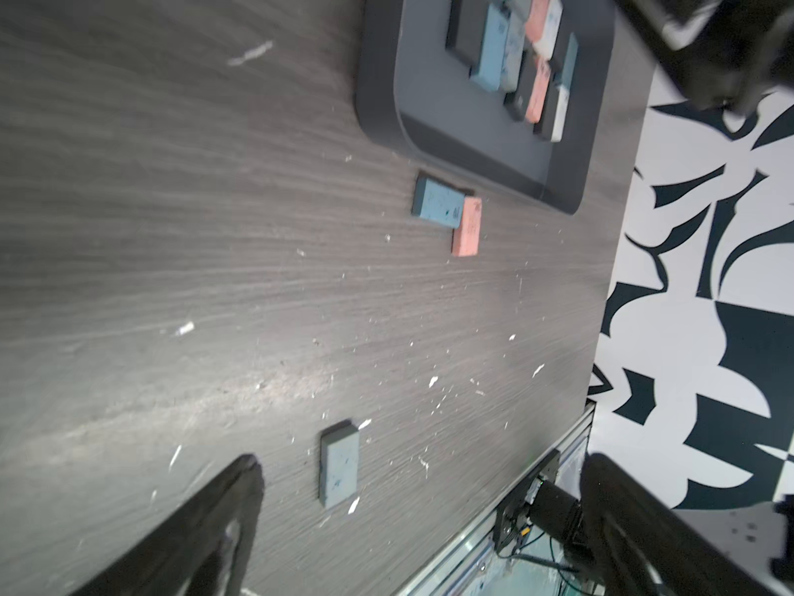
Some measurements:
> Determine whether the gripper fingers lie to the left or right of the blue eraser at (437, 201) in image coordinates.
left
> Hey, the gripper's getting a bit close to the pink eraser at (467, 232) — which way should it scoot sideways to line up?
right
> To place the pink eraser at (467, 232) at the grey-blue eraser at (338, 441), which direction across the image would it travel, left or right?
left
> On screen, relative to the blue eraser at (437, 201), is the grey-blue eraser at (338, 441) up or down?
down
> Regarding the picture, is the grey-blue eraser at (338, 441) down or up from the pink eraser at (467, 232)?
down
